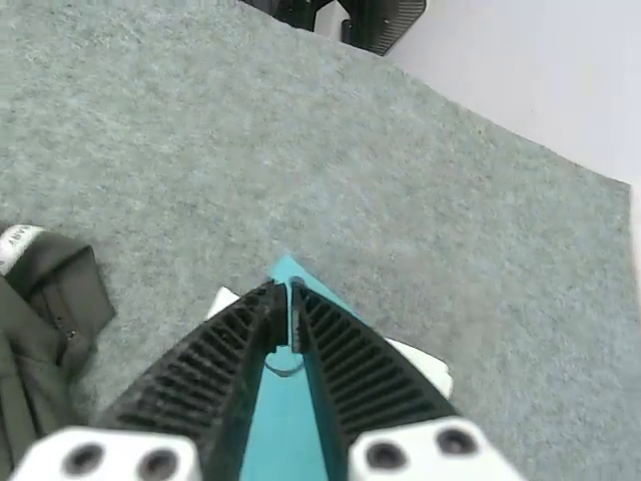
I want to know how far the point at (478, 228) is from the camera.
35.1 centimeters
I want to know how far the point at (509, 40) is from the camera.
68.7 centimeters
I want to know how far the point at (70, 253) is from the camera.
23.1 centimeters
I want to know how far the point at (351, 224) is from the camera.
30.8 centimeters
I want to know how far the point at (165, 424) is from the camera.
8.1 centimeters
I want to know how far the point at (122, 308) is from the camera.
24.0 centimeters
